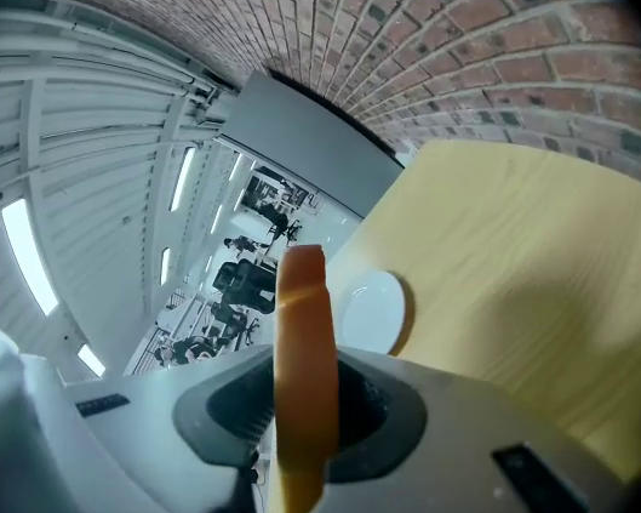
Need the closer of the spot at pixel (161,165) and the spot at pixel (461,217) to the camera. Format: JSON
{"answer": "spot at pixel (461,217)"}
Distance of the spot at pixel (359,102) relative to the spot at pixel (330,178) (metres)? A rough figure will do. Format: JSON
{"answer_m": 0.6}
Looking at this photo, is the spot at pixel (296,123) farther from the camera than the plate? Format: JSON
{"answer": true}
